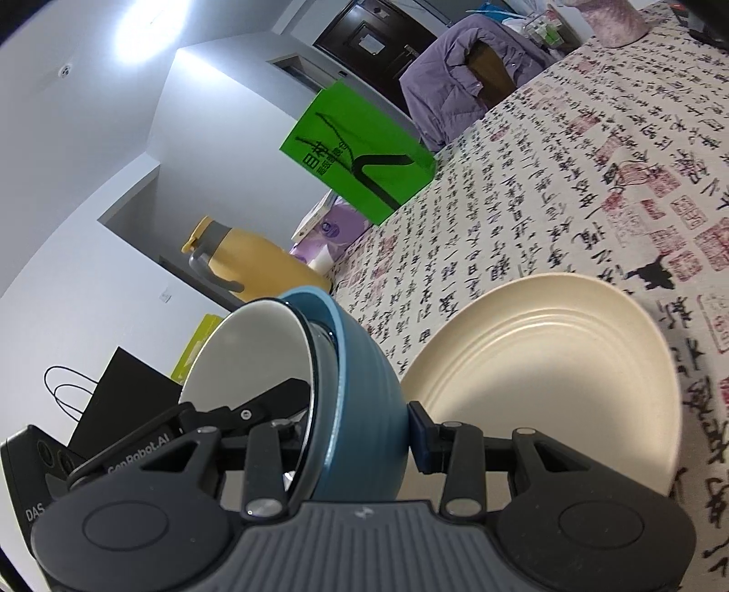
Input: Which is more close to camera, pixel (595,359) or pixel (348,75)?
Output: Pixel (595,359)
Input: Estimate the camera's range to pixel (222,118).
Output: 2.58 metres
Input: Give me the range from the camera to pixel (243,131).
Output: 2.67 metres
